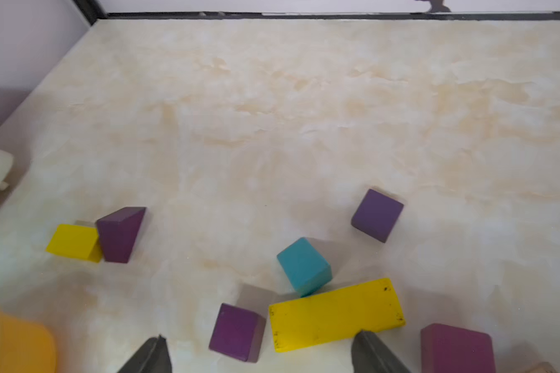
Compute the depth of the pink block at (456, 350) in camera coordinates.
About 16.1 cm.
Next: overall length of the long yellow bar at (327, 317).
About 9.0 cm.
